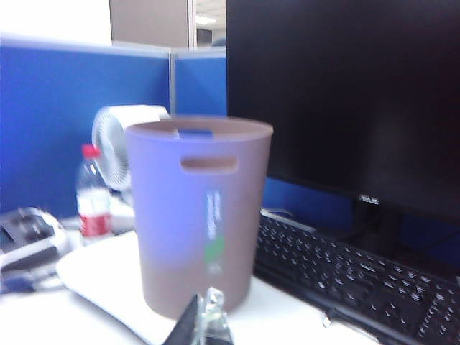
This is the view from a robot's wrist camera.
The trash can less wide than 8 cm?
no
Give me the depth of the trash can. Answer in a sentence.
The trash can sits 36 cm from the camera.
